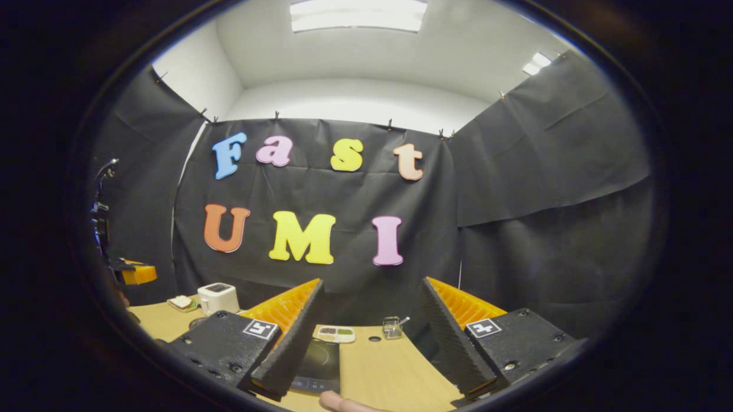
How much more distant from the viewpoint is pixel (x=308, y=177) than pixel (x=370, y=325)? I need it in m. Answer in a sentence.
It's 0.28 meters farther away.
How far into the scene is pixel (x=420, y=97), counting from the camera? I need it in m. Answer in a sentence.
Its depth is about 2.44 meters.
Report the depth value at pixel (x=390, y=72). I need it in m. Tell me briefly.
Roughly 2.41 meters.
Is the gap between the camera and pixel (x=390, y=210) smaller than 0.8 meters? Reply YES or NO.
NO
